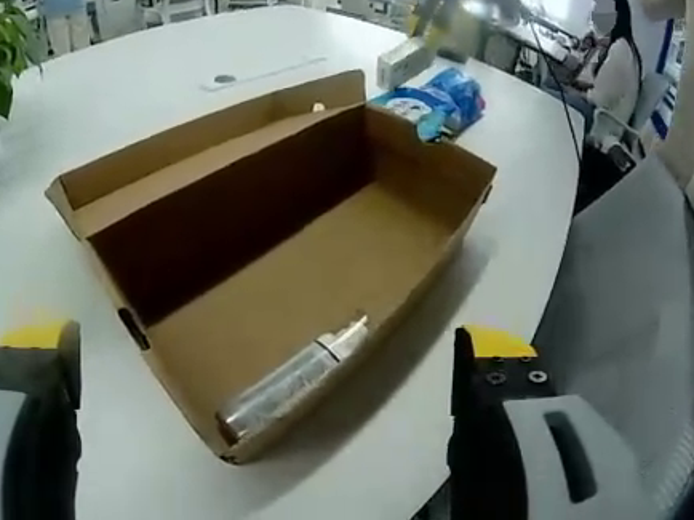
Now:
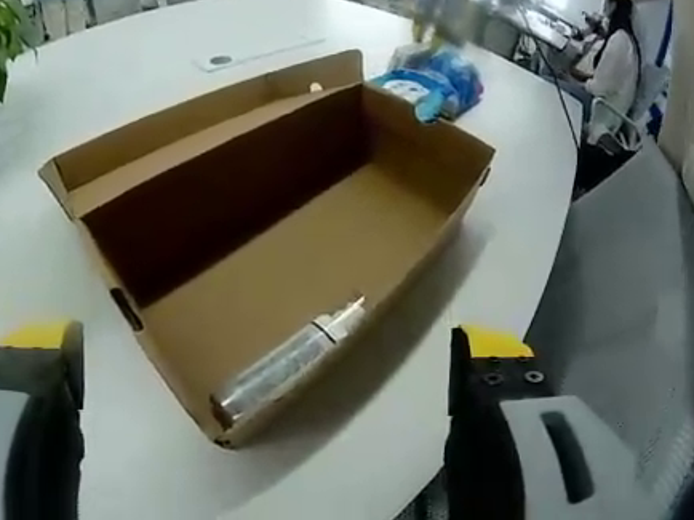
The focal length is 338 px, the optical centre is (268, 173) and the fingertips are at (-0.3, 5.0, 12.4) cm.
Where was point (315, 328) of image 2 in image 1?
[319, 347]
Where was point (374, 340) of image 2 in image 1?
[378, 359]
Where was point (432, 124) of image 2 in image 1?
[434, 143]
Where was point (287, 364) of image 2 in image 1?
[291, 381]
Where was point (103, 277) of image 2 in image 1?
[109, 296]
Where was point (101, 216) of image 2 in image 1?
[108, 237]
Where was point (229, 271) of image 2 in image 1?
[234, 290]
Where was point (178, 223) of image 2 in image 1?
[183, 244]
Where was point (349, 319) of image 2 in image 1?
[352, 338]
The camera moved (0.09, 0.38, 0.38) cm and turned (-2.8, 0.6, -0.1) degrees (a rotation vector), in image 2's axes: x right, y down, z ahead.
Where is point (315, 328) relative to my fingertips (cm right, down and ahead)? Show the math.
In image 1: (319, 347)
Lens distortion: too large to triangulate
Estimated depth ≈ 19.5 cm
Right of the camera ≈ 2.9 cm
Down from the camera ≈ 9.7 cm
Offset = (right, down, depth) - fingertips = (2.9, 9.7, 19.5) - (-0.3, 5.0, 12.4) = (3.2, 4.7, 7.1) cm
Between the fingers? no
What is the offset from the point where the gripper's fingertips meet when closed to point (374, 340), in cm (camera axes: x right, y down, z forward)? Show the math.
In image 1: (378, 359)
Lens distortion: too large to triangulate
Estimated depth ≈ 21.5 cm
Right of the camera ≈ 7.7 cm
Down from the camera ≈ 12.1 cm
Offset = (right, down, depth) - fingertips = (7.7, 12.1, 21.5) - (-0.3, 5.0, 12.4) = (8.0, 7.1, 9.1) cm
Between the fingers? no
